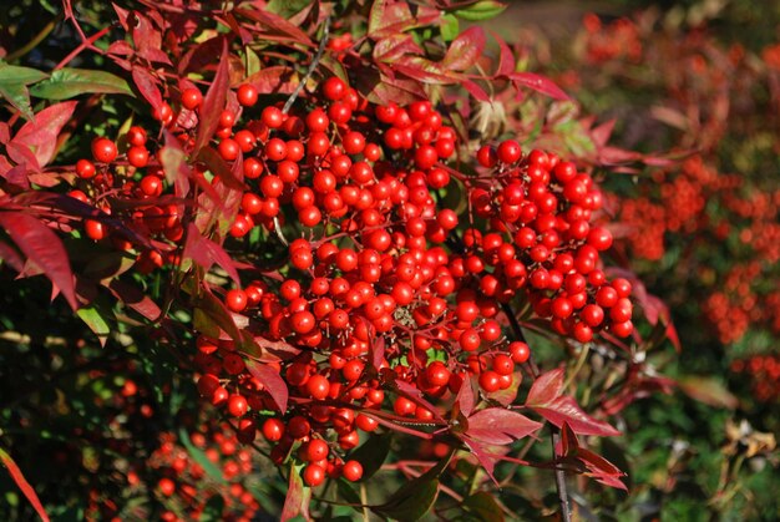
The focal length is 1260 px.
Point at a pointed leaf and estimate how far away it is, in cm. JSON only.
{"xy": [213, 102], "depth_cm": 40.9}
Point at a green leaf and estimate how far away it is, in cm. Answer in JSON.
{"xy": [80, 84], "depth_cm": 46.9}
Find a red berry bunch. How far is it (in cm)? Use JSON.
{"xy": [394, 273], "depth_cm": 46.5}
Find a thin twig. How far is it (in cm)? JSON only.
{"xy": [310, 66], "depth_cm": 48.8}
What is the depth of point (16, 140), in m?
0.461
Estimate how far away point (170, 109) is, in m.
0.469
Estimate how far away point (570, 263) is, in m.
0.485
